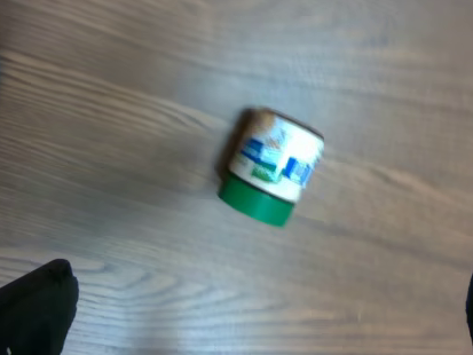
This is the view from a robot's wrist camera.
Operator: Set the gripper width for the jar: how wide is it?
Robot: 62mm
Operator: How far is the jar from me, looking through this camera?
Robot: 291mm
